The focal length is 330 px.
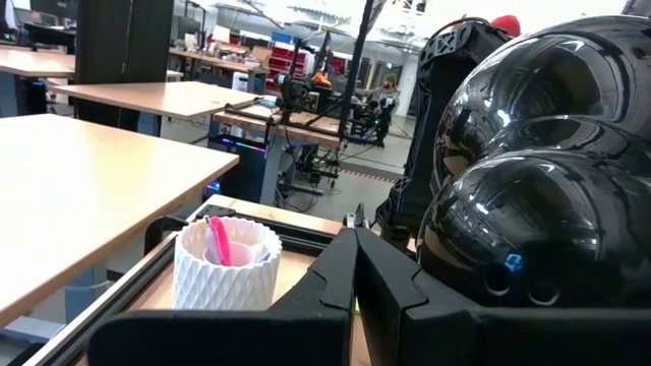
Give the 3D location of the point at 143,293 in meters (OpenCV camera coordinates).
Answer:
(-0.238, 0.140, 0.423)

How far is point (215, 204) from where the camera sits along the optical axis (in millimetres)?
696

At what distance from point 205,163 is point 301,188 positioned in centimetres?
207.6

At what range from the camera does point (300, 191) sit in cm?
307.4

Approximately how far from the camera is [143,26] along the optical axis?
2145 mm

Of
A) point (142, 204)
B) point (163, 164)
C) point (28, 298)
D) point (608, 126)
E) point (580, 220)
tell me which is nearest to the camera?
point (580, 220)

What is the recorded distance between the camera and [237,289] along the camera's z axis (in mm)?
329

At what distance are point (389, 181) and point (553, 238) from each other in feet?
12.716

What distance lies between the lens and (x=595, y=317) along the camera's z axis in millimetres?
35

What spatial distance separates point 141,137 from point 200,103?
3.294 feet

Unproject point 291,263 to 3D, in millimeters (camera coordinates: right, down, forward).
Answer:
(-62, 133, 562)

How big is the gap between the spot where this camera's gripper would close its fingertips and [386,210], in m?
0.506

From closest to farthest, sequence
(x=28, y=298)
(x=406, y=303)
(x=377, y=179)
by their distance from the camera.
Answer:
(x=406, y=303), (x=28, y=298), (x=377, y=179)

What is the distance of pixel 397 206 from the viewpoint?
22.71 inches

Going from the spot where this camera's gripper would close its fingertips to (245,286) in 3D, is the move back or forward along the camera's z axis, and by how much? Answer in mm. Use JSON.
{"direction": "forward", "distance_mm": 223}

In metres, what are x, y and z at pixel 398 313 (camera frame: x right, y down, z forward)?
(0.013, 0.024, 0.061)

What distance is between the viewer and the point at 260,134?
2037 mm

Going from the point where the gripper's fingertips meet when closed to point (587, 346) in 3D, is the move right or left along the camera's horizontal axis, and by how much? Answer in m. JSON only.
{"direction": "right", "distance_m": 0.019}

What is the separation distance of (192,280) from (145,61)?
7.999 ft

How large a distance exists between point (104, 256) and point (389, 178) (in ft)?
11.800

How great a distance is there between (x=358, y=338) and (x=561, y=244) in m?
0.381

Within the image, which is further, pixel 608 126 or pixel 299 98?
pixel 299 98

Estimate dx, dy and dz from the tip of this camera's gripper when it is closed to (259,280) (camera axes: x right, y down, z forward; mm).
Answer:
(-80, 79, 232)

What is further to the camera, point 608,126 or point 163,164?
point 163,164

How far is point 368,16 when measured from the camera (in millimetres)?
1853

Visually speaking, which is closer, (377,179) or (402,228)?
(402,228)

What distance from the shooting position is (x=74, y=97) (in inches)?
67.32
